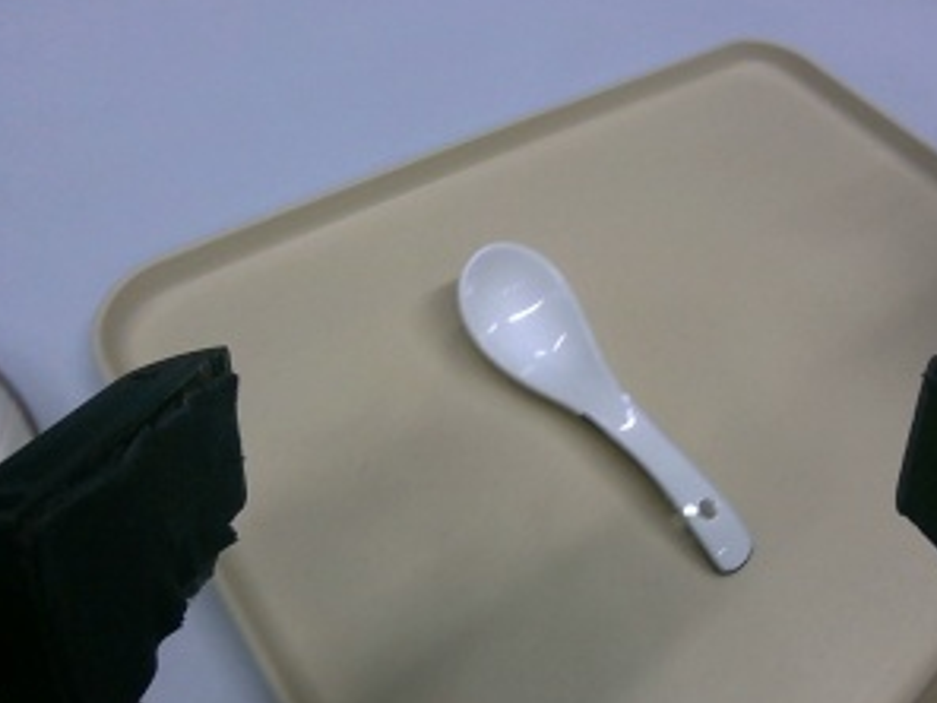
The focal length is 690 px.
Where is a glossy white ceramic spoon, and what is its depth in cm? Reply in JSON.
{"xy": [523, 315], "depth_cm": 24.8}
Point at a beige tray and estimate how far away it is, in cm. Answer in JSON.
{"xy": [470, 587], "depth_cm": 20.6}
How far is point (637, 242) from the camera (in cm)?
29.8
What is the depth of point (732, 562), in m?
0.219
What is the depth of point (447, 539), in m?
0.213
